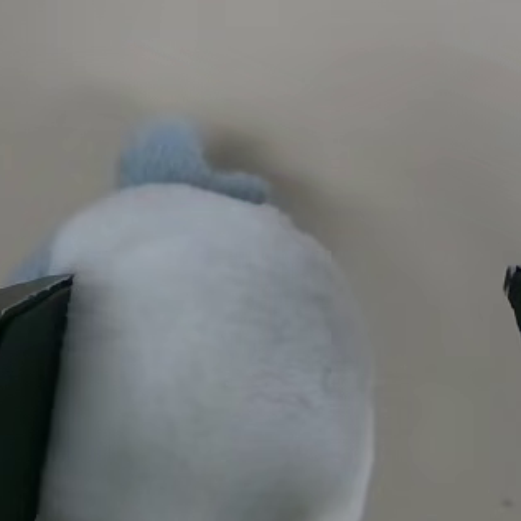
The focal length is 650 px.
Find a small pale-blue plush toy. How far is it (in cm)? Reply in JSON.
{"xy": [201, 375], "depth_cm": 8.9}
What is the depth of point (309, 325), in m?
0.097
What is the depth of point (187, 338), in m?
0.090
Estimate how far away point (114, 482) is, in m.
0.085
